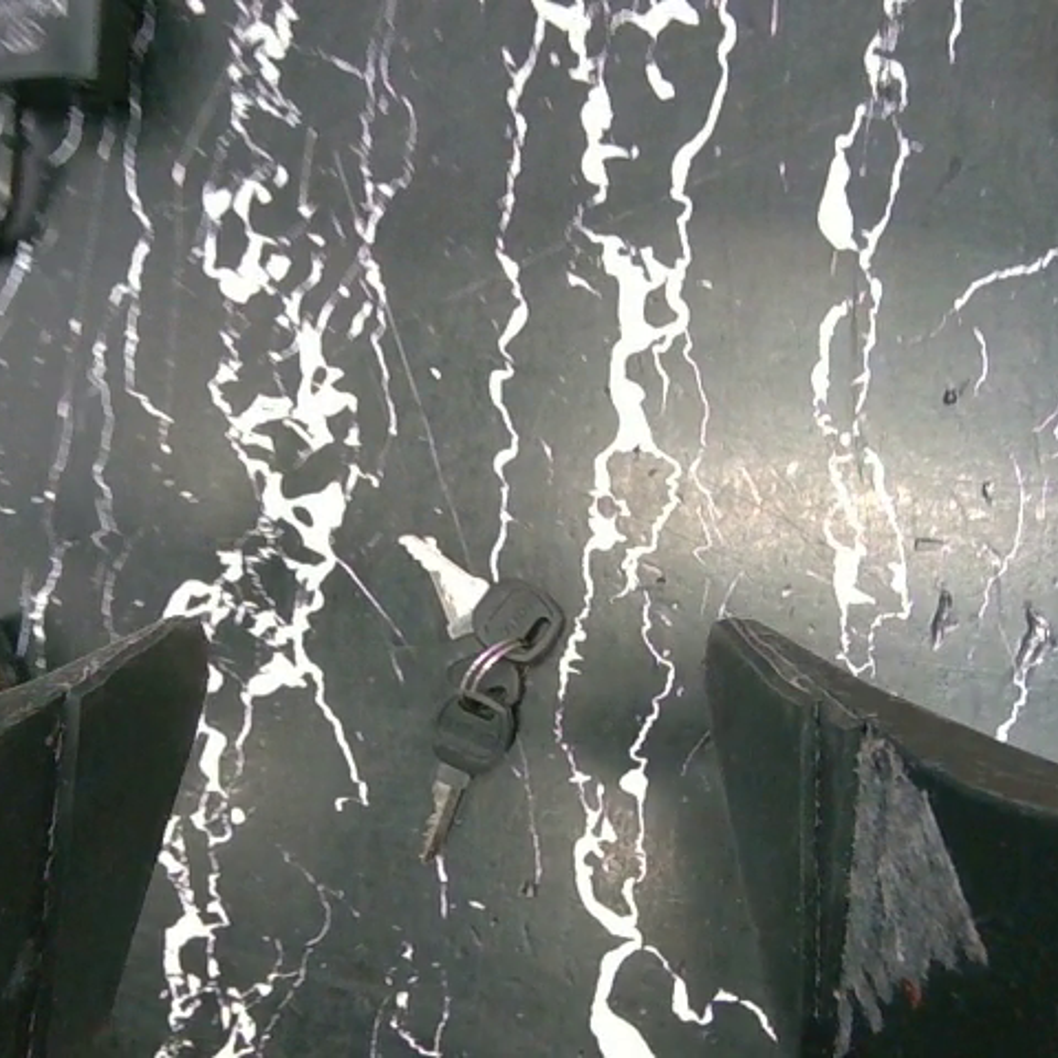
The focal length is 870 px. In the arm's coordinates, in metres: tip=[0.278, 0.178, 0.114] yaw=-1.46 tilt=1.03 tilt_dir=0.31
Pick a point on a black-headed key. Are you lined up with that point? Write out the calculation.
Black-headed key: pixel (521, 616)
Going straight down, the gripper lands at: (572, 638)
Gap right in the image ≈ -0.013 m
Gap up in the image ≈ 0.007 m
Image right, in the arm's axes = (cos(yaw), sin(yaw)) = (cos(-1.46), sin(-1.46)) = (0.111, -0.994)
Image up, in the arm's axes = (-sin(yaw), cos(yaw)) = (0.994, 0.111)
Move = gap right × image right + gap up × image up = -0.013 × (0.111, -0.994) + 0.007 × (0.994, 0.111) = (0.006, 0.014) m
Goal = tip + move = (0.278, 0.178) + (0.006, 0.014) = (0.284, 0.192) m
Distance to move = √(0.006² + 0.014²) = 0.015 m
Lined up (within 0.02 m)? 0.015 < 0.02, so yes
